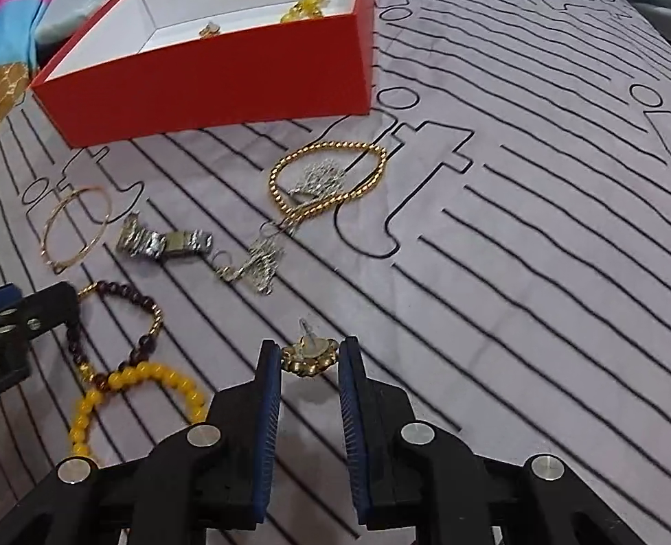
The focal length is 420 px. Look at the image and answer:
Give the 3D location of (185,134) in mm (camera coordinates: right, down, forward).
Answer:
(-96, -88, 251)

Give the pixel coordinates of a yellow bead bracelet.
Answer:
(142,374)

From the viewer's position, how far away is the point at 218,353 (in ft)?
0.587

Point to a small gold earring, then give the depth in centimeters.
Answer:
[307,360], 13.0 centimeters

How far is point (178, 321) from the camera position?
0.190 meters

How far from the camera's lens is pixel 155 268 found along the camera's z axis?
207 mm

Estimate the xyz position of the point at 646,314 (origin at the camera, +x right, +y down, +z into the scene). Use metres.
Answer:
(0.139, 0.021, 0.153)

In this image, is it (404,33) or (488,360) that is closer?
(488,360)

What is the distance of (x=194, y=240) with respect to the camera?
203 millimetres

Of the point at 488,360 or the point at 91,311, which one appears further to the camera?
the point at 91,311

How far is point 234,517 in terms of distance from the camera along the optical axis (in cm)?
6.5

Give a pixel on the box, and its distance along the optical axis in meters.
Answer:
(206, 97), 0.229 meters

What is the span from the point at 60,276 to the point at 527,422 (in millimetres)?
251

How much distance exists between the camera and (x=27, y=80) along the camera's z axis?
0.385 meters

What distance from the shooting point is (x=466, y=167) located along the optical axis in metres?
0.206

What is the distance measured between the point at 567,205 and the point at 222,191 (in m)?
0.180

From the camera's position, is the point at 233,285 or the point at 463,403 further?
the point at 233,285

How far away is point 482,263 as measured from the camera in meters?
0.180

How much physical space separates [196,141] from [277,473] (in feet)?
0.646

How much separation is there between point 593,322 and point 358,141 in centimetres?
15.1
